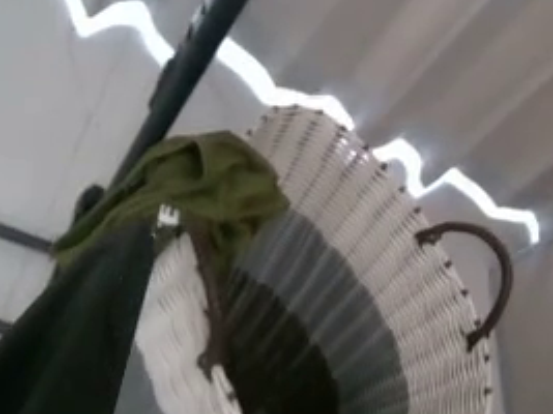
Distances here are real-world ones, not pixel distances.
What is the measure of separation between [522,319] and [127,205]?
3.335 feet

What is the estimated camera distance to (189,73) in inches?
24.54

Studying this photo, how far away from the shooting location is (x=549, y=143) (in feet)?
4.679

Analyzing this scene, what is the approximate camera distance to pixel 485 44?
4.158 feet

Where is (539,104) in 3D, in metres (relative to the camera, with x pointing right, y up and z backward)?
(0.542, 0.211, -1.349)

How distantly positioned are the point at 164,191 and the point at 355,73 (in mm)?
890

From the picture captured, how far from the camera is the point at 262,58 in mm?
1423

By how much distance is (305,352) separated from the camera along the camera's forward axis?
0.973 metres

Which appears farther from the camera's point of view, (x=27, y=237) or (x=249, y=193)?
(x=27, y=237)

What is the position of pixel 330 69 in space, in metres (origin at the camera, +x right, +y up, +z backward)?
(0.115, 0.283, -1.412)

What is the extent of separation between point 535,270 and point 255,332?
72.0 cm

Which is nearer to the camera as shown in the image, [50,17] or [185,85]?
[185,85]

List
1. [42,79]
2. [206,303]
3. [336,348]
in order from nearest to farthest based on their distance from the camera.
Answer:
[206,303] < [336,348] < [42,79]

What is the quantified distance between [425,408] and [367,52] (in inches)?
32.28

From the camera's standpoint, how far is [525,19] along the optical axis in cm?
121.7

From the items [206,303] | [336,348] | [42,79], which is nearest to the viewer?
[206,303]

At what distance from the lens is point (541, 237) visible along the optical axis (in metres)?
1.573

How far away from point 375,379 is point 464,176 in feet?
2.739

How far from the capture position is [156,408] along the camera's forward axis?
0.668 m

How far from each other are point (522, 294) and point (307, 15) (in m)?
0.737

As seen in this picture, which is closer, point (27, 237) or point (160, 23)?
point (27, 237)

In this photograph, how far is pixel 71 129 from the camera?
3.884 ft

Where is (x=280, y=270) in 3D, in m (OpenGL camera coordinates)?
(0.008, -0.091, -0.962)
